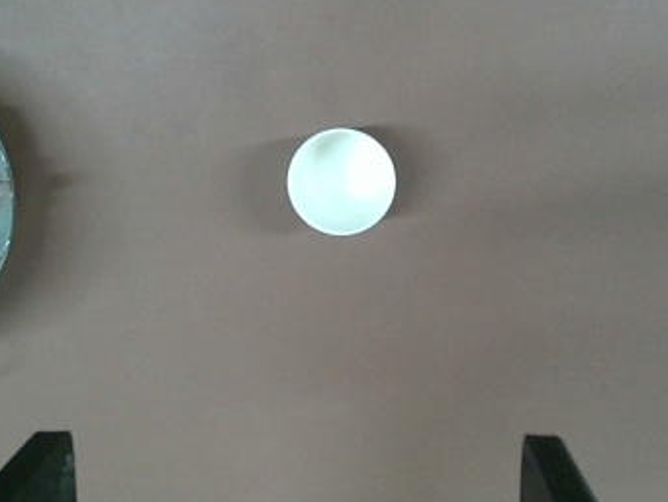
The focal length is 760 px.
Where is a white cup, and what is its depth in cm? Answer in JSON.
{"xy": [341, 175], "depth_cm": 57.7}
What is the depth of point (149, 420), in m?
0.67
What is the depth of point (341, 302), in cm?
64.7
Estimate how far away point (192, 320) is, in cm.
64.9
